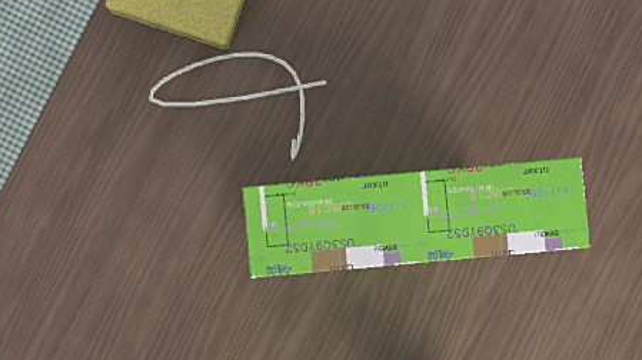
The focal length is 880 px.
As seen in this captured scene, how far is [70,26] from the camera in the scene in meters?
1.690

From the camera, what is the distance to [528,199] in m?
0.516

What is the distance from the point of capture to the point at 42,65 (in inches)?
66.36

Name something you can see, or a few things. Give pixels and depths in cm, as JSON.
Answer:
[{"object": "box", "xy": [415, 217], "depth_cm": 51.3}]

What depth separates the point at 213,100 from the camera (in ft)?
2.643

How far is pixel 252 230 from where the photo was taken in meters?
0.508

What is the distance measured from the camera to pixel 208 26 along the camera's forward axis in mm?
774

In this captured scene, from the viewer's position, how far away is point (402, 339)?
813 millimetres

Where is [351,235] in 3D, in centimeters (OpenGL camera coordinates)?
(1.7, -3.2, -51.1)

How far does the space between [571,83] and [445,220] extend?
368mm

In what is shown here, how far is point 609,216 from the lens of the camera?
82.5 cm

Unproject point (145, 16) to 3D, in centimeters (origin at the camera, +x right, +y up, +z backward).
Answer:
(-15.6, 14.5, -77.2)
